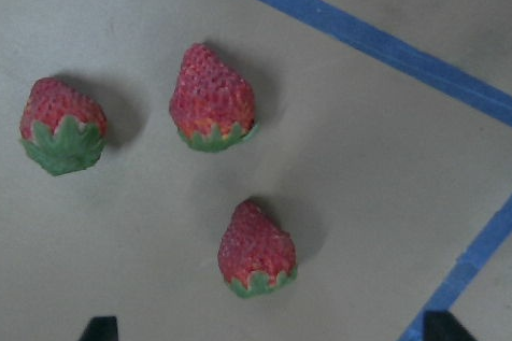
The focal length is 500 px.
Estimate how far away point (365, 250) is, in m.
0.210
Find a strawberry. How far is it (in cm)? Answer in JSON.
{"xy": [64, 122], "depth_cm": 17.6}
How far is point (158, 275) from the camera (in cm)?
22.6
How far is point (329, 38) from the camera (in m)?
0.184
